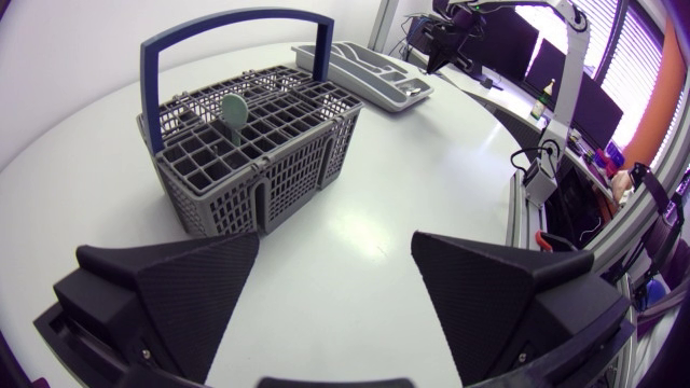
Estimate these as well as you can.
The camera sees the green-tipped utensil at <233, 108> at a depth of seven inches.
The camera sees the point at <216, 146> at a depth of seven inches.
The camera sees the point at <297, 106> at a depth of ten inches.
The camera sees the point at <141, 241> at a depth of eight inches.
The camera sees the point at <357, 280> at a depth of ten inches.
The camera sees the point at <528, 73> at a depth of forty-nine inches.
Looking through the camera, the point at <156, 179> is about eleven inches away.
